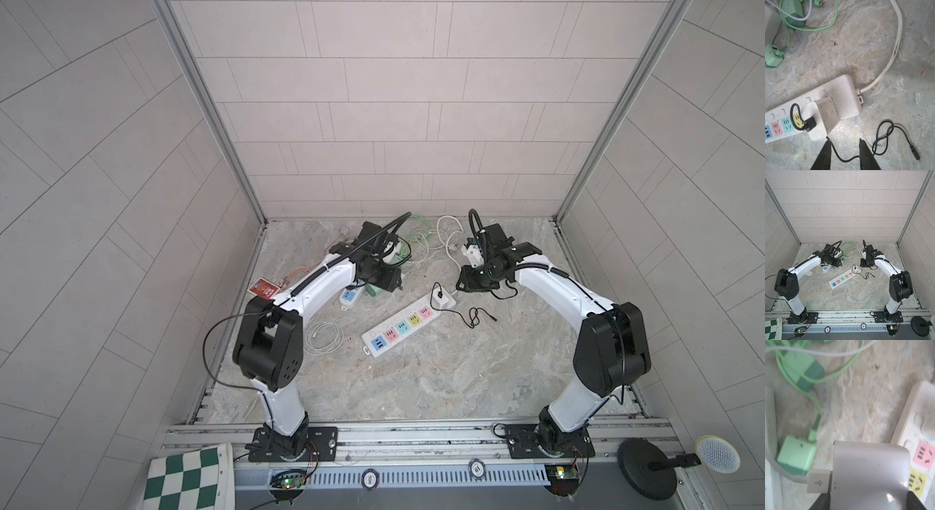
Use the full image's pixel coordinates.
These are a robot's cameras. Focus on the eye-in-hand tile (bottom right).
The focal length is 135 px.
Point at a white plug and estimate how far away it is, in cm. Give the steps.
Pixel: (868, 480)
Edges: (831, 485), (908, 491)
Size in the image = sqrt((908 - 831)^2 + (491 - 485)^2) = 77 px
Actual size: about 4.6 cm
Depth = focal length * actual size / size in the image = 135 * 4.6 / 77 = 8.1 cm
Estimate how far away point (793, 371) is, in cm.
17.8
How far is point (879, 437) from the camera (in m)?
0.225
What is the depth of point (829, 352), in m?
0.213
